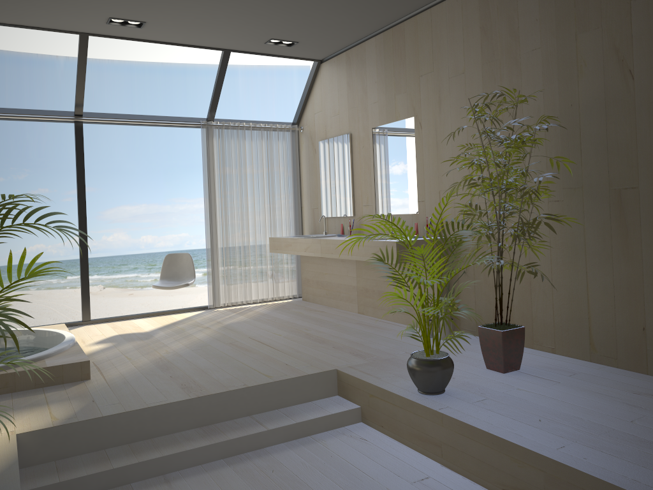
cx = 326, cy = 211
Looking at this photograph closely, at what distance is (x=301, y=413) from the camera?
3.38m

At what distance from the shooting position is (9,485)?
7.26ft

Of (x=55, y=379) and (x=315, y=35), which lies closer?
(x=55, y=379)

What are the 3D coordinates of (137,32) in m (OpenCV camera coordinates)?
(-1.74, -1.64, 5.20)

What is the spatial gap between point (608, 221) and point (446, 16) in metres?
2.16

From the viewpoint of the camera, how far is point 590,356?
359cm

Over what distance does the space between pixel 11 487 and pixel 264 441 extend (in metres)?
1.29

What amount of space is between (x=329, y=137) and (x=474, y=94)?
7.29ft

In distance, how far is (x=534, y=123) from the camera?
3.90 meters

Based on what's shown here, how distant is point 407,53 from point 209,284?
3231 millimetres

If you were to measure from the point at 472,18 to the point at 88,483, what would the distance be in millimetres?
3965

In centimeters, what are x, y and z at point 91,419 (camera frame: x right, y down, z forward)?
(-122, 108, 293)

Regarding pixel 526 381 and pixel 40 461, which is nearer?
pixel 40 461

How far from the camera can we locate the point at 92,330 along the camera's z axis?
17.7 ft

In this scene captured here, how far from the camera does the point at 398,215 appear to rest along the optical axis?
17.3 ft

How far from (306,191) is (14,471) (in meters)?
4.78

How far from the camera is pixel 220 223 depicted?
6303 mm

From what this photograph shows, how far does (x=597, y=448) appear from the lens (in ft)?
7.63

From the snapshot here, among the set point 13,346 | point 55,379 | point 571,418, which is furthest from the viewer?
point 13,346

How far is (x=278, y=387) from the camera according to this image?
3.46 m

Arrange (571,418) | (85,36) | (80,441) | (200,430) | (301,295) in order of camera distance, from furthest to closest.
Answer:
1. (301,295)
2. (85,36)
3. (200,430)
4. (80,441)
5. (571,418)

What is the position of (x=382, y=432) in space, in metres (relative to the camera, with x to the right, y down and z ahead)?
(0.32, 1.27, 3.25)

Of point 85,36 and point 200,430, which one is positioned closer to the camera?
point 200,430
